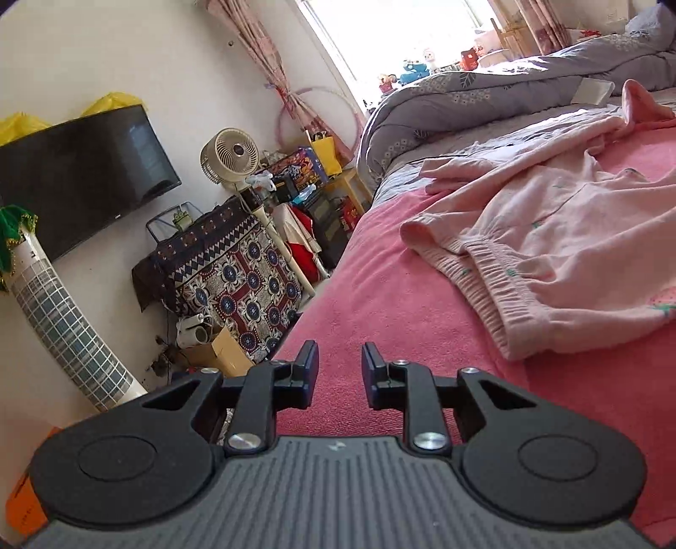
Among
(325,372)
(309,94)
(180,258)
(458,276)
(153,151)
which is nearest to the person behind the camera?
(325,372)

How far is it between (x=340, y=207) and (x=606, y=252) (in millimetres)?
2161

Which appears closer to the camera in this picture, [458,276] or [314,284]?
[458,276]

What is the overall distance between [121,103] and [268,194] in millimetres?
983

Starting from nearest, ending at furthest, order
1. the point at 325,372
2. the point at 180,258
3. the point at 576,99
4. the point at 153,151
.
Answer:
the point at 325,372, the point at 576,99, the point at 180,258, the point at 153,151

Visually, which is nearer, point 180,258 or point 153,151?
point 180,258

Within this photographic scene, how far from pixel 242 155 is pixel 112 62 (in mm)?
1071

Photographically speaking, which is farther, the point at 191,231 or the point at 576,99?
the point at 191,231

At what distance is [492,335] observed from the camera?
0.166 metres

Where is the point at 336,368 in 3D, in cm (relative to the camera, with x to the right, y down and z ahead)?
(-0.2, 6.3, 20.6)

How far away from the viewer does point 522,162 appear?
32.7 cm

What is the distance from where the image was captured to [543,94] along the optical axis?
29.97 inches

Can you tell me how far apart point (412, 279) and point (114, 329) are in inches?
46.25

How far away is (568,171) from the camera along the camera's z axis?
291 millimetres

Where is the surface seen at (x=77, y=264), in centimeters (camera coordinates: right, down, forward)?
(-98.5, -3.6, 88.4)

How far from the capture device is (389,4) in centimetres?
224.4

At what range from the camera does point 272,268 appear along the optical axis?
1528mm

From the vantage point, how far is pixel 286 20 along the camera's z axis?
1971 millimetres

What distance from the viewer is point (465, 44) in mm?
2071

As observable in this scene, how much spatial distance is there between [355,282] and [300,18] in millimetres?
2714

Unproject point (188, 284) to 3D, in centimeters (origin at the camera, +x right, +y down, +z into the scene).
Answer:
(-56.4, 3.6, 108.5)

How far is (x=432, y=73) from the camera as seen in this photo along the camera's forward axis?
2.498 metres

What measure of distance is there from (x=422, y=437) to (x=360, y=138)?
8.530 feet
